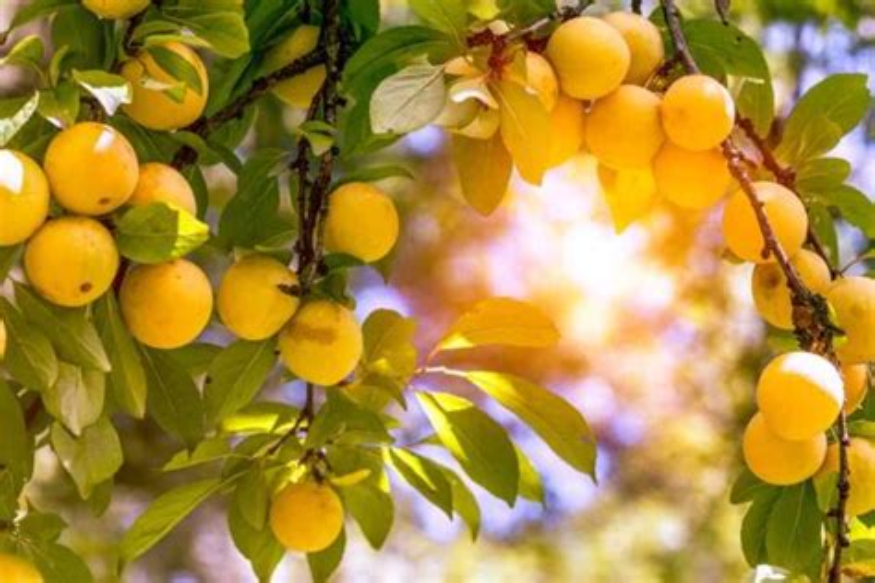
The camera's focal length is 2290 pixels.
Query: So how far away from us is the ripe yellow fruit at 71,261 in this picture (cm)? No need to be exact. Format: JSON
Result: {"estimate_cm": 67}
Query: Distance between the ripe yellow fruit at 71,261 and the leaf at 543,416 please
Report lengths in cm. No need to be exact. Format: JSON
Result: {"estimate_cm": 21}
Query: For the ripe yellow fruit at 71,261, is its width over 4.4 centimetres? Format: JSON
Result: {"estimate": false}
